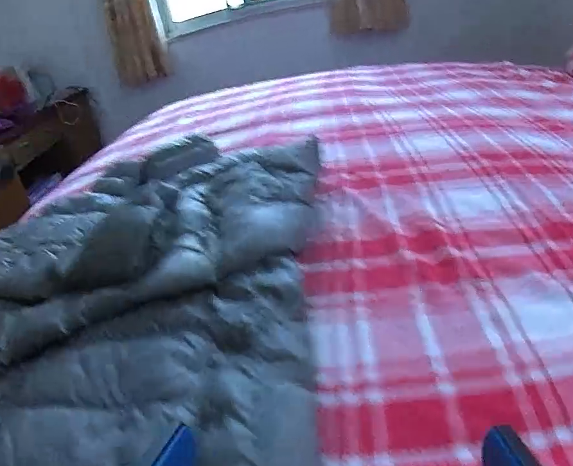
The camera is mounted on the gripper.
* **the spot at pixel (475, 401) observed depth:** 17 cm
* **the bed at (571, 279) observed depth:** 22 cm
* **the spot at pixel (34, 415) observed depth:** 22 cm
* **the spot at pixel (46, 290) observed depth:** 30 cm
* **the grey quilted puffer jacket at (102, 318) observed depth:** 28 cm
